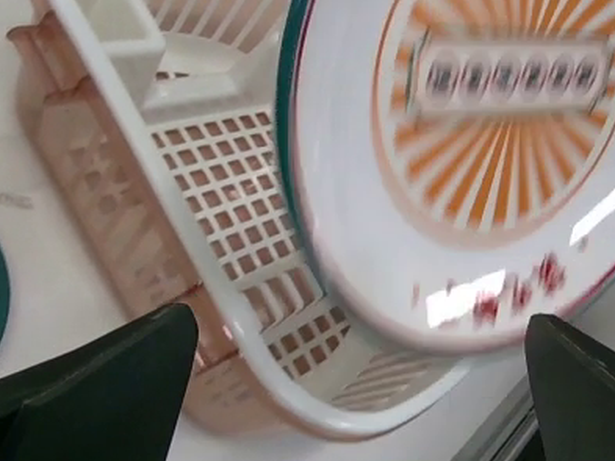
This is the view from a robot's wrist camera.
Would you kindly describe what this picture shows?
A white plate with an orange sunburst design and red decorations near its rim stands in a pale plastic rack on a white surface, with two dark gripper fingers at the lower edges of the view.
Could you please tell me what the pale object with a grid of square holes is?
A plastic dish rack or basket
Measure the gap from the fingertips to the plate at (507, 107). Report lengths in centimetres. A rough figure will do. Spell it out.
Eleven centimetres
